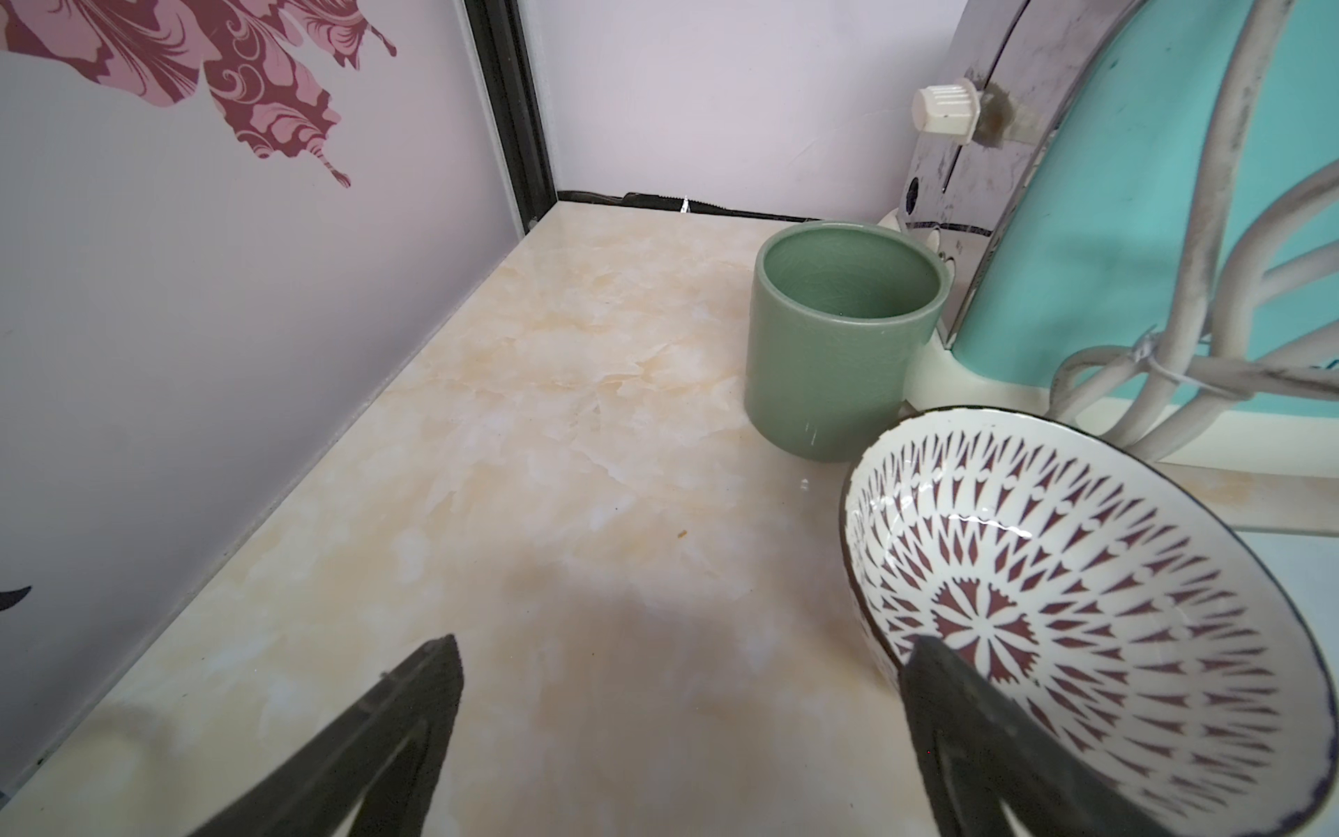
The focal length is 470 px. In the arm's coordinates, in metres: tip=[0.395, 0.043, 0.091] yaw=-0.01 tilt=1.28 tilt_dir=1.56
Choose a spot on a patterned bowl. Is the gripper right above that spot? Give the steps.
Patterned bowl: at (1020, 545)
Where the gripper would land: (681, 764)
Gap right in the picture: about 0.122 m
Gap up in the picture: about 0.053 m
Picture right, in the arm's axes = (cos(yaw), sin(yaw)) = (cos(-0.01), sin(-0.01)) = (1.000, -0.010)
Picture up, in the arm's axes = (-sin(yaw), cos(yaw)) = (0.010, 1.000)
Move = gap right * picture right + gap up * picture up = 0.122 * (1.000, -0.010) + 0.053 * (0.010, 1.000) = (0.123, 0.052) m
New position = tip + move = (0.395, 0.043) + (0.123, 0.052) = (0.518, 0.095) m
Length of the move = sqrt(0.123^2 + 0.052^2) = 0.134 m
Lined up (within 0.02 m)? 0.134 >= 0.02, so no
